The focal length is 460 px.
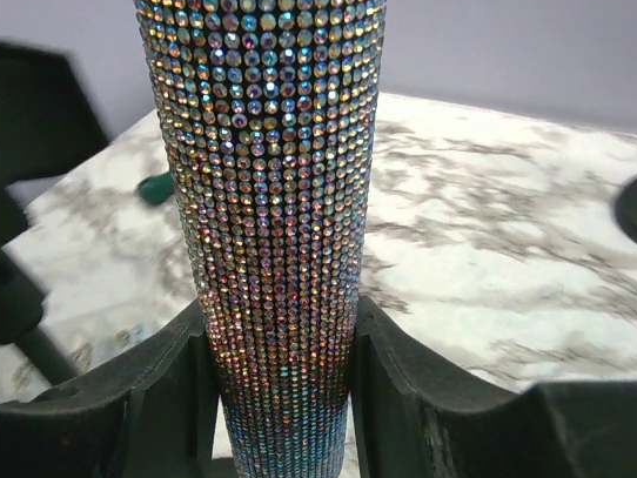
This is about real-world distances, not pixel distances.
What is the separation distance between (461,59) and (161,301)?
47.0 cm

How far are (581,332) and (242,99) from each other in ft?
1.29

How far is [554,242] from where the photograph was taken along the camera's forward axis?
0.44 metres

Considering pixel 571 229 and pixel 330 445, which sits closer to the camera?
pixel 330 445

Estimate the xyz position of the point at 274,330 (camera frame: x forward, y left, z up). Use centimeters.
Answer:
(9.2, 0.9, -1.8)

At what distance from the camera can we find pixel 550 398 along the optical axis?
0.115 feet

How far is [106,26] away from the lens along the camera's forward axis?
714mm

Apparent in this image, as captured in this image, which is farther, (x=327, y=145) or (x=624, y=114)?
(x=624, y=114)

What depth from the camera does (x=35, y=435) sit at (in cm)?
4.5

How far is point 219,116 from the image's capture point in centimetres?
6.7

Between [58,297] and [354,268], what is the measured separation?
50.4cm

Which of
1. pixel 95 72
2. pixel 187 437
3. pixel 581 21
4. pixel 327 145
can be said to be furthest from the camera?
pixel 95 72

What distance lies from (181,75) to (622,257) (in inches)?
18.03

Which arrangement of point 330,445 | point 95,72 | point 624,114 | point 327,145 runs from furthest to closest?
point 95,72 > point 624,114 > point 330,445 > point 327,145

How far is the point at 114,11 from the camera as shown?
0.72m

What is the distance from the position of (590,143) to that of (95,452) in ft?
1.95

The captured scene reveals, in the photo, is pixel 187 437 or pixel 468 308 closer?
pixel 187 437

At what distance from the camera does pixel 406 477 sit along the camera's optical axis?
7.0 centimetres

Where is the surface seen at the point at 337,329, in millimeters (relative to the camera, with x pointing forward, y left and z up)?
(100, -4, -20)

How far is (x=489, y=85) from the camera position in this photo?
0.60 m

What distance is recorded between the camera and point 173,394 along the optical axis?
8.9cm

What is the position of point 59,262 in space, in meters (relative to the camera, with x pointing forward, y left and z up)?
(0.539, 0.310, -0.028)
